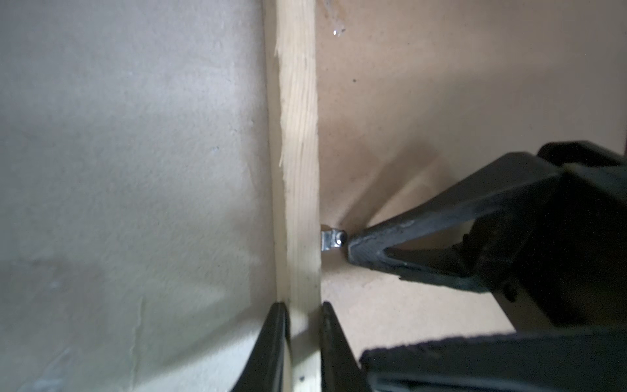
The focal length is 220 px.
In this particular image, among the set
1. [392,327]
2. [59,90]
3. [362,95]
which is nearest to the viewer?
[59,90]

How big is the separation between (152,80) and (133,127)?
1.7 centimetres

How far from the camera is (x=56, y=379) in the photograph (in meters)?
0.078

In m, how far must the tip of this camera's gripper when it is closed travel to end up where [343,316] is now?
0.036

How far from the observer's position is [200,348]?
9.4 centimetres

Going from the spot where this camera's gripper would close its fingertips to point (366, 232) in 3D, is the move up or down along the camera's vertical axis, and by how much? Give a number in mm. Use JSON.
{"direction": "up", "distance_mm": 34}

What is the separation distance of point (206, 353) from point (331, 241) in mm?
72

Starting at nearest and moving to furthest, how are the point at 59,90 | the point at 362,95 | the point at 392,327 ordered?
the point at 59,90 → the point at 362,95 → the point at 392,327

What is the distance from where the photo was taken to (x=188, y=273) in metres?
0.089

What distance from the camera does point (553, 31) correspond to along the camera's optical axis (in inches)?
5.96

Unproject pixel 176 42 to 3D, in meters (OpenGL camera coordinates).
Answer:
(-0.045, 0.049, -0.079)

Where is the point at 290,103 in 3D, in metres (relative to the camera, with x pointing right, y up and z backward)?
(-0.004, 0.027, -0.075)

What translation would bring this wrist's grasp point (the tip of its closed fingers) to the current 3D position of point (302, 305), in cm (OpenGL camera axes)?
(0.1, 1.1, 1.3)

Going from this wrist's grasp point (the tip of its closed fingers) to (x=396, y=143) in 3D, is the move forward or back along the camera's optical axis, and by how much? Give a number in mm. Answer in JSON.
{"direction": "forward", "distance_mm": 20}

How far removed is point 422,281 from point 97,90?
151 mm

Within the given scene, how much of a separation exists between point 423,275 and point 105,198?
0.135 m

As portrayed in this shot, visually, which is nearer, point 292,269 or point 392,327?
point 292,269

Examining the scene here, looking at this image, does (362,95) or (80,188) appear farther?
(362,95)

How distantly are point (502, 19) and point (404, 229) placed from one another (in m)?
0.143

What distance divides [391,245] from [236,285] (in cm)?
7.0

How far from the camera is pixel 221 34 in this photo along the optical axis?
0.272 ft

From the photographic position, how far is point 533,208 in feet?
0.274

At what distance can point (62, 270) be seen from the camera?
0.075 m

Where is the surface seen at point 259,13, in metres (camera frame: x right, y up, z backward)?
(-0.016, 0.065, -0.086)

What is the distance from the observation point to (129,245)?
3.20 inches

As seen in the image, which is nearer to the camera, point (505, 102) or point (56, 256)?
point (56, 256)

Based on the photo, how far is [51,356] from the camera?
0.253 ft
